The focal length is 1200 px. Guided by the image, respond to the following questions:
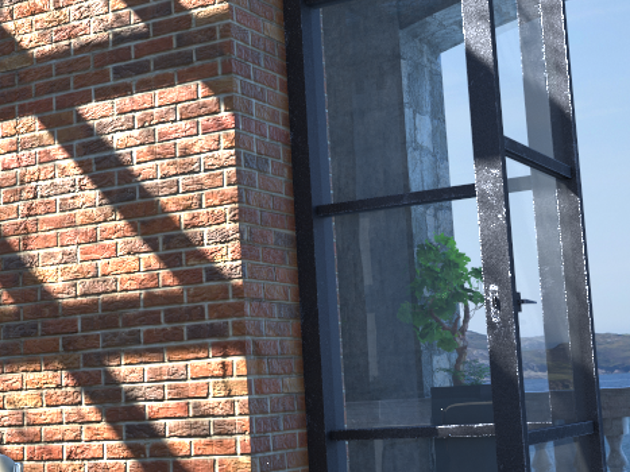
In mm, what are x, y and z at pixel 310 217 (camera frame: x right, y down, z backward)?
(-16, -68, -4440)

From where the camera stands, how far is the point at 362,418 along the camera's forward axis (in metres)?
4.36

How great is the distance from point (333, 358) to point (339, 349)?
4 cm

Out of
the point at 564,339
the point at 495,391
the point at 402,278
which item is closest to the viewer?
the point at 495,391

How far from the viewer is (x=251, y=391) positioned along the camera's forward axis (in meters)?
4.06

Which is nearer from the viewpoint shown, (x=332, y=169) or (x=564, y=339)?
(x=564, y=339)

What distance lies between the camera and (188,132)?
425 cm

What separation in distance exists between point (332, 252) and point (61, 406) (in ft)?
3.79

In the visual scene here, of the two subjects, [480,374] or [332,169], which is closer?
[480,374]

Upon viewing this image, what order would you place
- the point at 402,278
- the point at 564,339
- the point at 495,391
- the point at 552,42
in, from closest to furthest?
the point at 495,391
the point at 564,339
the point at 552,42
the point at 402,278

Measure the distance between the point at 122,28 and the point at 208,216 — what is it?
32.5 inches

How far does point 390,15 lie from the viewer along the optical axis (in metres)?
4.45

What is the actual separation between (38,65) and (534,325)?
224cm

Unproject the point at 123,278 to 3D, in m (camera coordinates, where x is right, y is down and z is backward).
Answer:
(-0.70, 0.15, -4.33)

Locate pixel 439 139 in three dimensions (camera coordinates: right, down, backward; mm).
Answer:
(446, -348, -4311)

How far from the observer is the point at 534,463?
3381 millimetres

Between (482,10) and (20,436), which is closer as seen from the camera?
(482,10)

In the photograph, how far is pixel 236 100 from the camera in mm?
4194

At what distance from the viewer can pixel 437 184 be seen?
4.30 meters

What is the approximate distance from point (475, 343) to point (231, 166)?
1050 mm

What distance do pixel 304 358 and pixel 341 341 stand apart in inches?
6.0

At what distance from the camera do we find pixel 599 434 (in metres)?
3.87

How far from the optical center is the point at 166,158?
4290 mm
